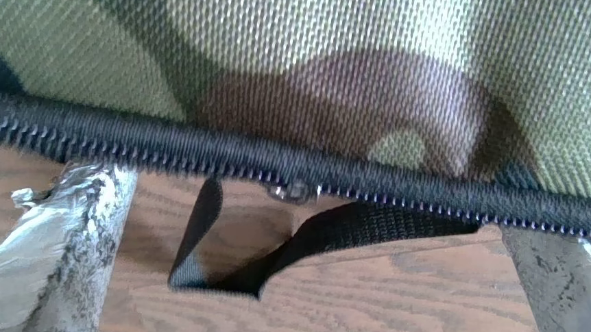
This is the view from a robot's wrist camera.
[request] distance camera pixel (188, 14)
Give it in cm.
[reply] 6.6 cm
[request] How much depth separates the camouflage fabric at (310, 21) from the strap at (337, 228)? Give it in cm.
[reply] 17.7 cm
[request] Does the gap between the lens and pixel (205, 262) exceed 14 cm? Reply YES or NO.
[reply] YES
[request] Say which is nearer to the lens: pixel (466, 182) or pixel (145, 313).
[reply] Pixel (466, 182)
